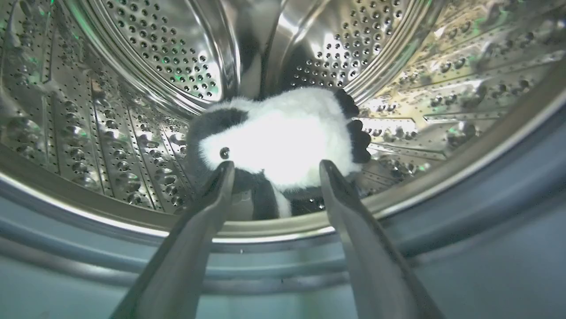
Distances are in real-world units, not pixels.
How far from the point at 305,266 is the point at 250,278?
3.5 centimetres

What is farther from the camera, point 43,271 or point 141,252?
point 141,252

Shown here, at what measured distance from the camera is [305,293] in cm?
12.0

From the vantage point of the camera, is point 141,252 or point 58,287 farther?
point 141,252

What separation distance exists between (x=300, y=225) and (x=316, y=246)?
0.019 m

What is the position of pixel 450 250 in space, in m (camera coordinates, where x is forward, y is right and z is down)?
(0.098, 0.081, 0.045)

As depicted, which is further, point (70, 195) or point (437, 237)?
point (70, 195)

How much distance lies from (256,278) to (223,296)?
2.1 centimetres

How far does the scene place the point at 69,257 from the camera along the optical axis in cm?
11.8

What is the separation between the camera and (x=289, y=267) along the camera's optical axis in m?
0.133

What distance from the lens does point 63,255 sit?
117mm

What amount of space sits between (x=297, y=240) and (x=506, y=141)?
0.124 metres

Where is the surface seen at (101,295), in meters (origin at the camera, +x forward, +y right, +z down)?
(0.113, -0.097, 0.077)

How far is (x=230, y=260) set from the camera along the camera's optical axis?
142mm

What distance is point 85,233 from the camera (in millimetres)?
130

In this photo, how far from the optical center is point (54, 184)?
0.134 m

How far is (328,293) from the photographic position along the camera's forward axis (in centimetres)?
11.6

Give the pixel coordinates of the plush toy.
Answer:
(283,142)
